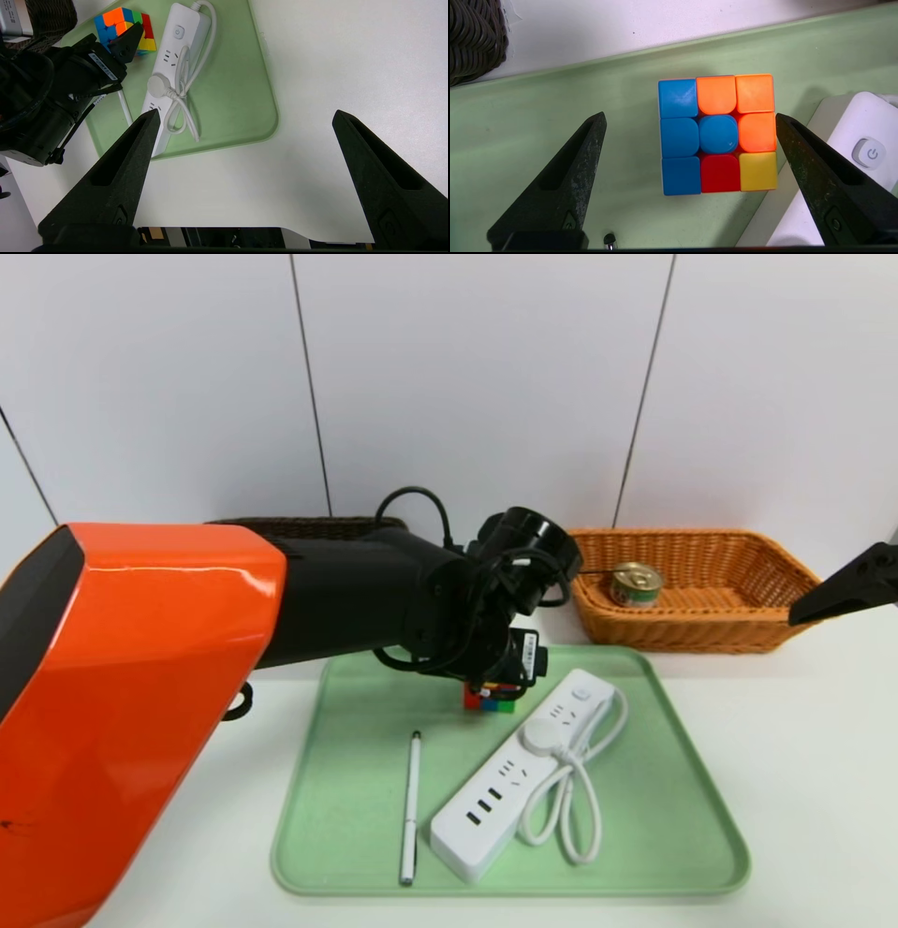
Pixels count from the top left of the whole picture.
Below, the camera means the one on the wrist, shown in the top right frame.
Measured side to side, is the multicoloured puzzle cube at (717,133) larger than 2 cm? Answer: yes
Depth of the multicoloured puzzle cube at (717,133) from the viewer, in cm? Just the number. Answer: 10.8
